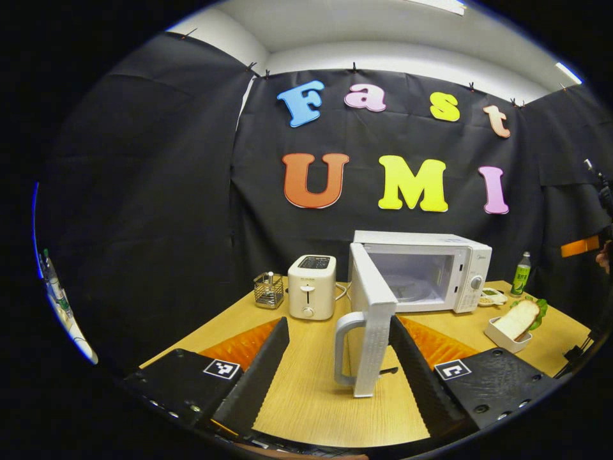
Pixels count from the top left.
A string stretched from point (255, 200) to point (426, 197) would measure 78 centimeters.
Of point (237, 179) and point (467, 256), the one sitting further away is point (237, 179).
In this image, the depth of point (495, 228) is roughly 66 centimeters.
The camera depth at point (426, 197) is 79 centimeters.
